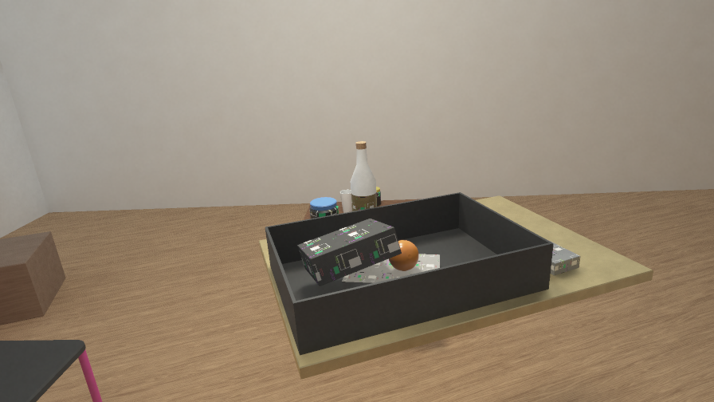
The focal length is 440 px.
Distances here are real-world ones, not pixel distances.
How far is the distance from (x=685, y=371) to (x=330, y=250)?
183.1cm

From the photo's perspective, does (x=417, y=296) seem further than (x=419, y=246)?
No

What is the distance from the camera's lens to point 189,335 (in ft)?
7.631

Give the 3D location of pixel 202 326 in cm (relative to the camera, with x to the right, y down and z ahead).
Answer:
(-83.5, 68.0, 239.2)

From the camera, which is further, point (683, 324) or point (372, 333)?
point (683, 324)

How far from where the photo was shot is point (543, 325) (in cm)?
223.0

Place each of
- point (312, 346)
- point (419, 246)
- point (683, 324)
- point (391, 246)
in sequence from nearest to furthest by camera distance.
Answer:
point (312, 346) → point (391, 246) → point (419, 246) → point (683, 324)

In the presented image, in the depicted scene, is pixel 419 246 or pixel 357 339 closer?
pixel 357 339

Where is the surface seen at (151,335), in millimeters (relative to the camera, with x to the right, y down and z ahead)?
(-1089, 713, 2345)

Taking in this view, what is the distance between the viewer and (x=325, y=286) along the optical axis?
1108 mm

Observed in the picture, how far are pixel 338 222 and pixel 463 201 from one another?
1.282 ft

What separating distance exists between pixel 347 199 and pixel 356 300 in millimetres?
1411

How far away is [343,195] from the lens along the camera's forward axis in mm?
2268

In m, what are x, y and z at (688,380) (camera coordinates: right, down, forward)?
(1.377, 0.747, 1.837)

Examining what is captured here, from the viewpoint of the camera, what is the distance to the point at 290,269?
3.954 feet

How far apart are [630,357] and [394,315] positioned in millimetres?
1634

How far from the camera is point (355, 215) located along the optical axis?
4.144 ft

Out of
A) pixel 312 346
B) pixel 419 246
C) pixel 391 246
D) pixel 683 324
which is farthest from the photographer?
pixel 683 324

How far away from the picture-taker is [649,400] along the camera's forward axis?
1752mm

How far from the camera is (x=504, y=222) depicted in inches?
45.68

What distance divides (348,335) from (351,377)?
1185 mm

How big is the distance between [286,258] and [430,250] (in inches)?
16.13

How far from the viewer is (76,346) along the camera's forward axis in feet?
5.067
